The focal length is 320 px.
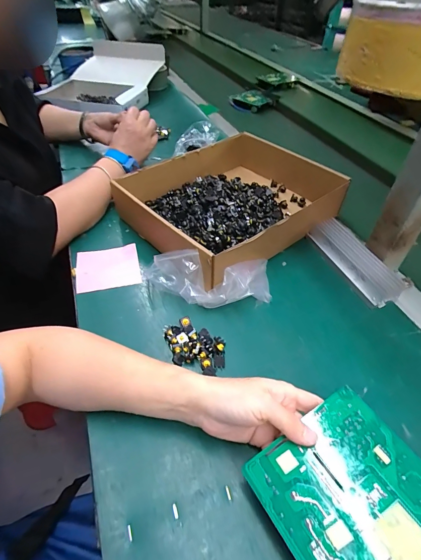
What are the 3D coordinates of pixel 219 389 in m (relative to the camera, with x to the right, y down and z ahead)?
(0.007, 0.092, 0.265)

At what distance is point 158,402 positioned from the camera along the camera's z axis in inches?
11.09

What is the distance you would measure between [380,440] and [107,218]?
0.470 metres

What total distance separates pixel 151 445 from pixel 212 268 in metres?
0.197

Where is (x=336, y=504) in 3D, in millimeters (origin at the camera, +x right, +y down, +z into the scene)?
(91, 162, 230)

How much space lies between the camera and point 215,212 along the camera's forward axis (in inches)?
18.57

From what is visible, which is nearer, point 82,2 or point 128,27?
point 128,27

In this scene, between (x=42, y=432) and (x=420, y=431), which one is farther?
(x=42, y=432)

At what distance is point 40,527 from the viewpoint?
377 mm

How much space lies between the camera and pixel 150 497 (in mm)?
264

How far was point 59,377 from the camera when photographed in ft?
0.938

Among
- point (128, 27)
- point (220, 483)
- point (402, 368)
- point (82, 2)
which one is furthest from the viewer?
point (82, 2)

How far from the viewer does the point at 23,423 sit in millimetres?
948

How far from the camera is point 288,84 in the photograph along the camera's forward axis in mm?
1084

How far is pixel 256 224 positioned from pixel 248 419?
30.3 centimetres

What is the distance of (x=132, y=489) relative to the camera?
0.267 metres

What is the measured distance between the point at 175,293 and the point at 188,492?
22.0cm

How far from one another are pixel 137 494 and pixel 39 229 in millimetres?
349

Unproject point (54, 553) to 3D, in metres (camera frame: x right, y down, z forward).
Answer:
(-0.170, 0.299, 0.348)

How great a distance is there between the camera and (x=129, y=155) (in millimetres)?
556

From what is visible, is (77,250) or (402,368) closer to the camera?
(402,368)

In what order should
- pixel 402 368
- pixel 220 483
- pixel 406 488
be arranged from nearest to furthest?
1. pixel 406 488
2. pixel 220 483
3. pixel 402 368

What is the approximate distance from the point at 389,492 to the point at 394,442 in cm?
3.5
